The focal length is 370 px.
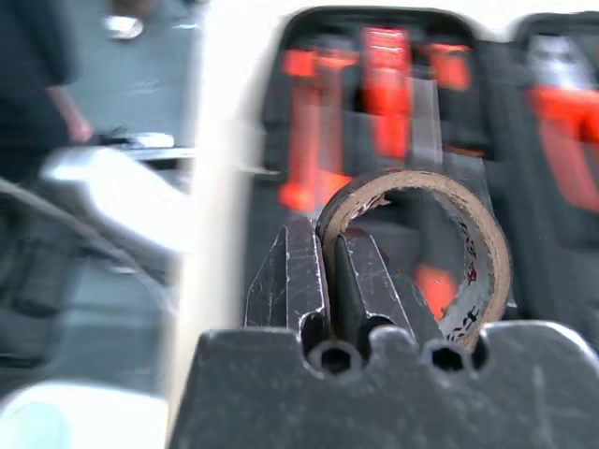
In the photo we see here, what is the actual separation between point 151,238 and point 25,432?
196 millimetres

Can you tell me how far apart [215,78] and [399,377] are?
0.264 metres

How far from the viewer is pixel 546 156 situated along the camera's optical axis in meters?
0.202

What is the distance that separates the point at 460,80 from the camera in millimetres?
230

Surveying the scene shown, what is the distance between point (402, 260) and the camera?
7.03 inches

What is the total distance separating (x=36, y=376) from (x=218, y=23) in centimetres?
32.7

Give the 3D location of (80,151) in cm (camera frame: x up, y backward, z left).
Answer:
(7.3, -37.6, 22.0)

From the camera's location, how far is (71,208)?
0.353 meters

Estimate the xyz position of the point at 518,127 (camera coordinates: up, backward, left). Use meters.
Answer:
(0.053, -0.209, -0.125)

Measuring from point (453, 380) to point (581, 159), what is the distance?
0.223 meters

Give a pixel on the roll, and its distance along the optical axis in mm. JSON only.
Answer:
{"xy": [486, 270], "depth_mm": 79}

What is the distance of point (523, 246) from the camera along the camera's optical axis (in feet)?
0.578

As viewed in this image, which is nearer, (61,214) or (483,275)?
(483,275)

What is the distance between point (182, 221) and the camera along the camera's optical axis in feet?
0.706

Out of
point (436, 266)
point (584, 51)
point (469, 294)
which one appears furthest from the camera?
point (584, 51)

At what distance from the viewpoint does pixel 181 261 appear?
20.4 centimetres

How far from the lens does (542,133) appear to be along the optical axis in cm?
20.9

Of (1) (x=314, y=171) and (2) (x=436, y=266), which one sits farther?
(1) (x=314, y=171)
